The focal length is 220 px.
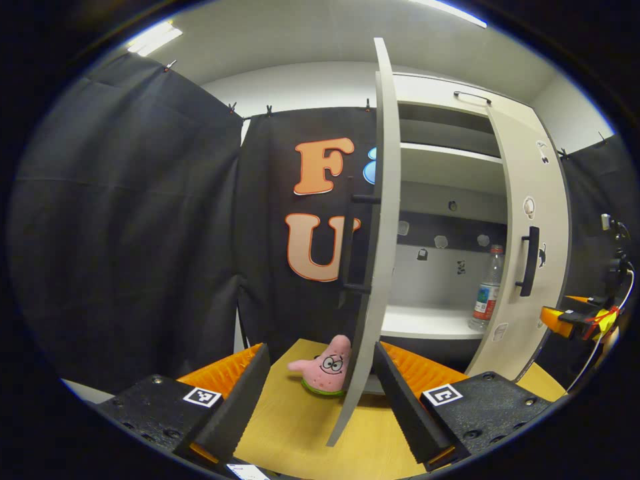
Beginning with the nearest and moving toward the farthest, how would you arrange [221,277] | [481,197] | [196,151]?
[481,197]
[196,151]
[221,277]

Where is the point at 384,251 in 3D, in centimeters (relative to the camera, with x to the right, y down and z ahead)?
(5.1, 1.0, 16.3)

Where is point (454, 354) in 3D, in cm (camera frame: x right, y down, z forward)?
(45.7, 43.9, 51.8)

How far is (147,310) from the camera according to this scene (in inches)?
18.81

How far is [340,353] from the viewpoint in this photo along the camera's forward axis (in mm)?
489

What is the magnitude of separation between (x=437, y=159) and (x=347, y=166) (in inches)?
17.50

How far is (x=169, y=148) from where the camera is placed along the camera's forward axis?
1.760 feet

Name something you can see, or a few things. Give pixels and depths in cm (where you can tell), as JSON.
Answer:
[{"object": "black handle", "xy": [349, 243]}, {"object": "bottle", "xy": [487, 288], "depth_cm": 35.2}, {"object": "cabinet", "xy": [449, 120], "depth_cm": 44.1}, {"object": "wooden table", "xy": [289, 426]}, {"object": "pink star-shaped plush toy", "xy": [325, 366], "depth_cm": 48.4}]

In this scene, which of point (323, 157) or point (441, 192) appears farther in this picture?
point (323, 157)

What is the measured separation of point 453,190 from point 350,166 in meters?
0.429

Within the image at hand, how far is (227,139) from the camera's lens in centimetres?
83.2

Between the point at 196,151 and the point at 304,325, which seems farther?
the point at 304,325

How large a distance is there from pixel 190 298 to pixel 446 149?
975mm

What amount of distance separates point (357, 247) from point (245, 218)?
0.506 metres

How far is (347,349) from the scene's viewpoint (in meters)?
0.490

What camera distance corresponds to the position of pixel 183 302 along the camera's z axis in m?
0.635

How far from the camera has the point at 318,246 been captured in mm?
876

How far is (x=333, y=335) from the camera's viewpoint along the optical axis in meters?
0.873
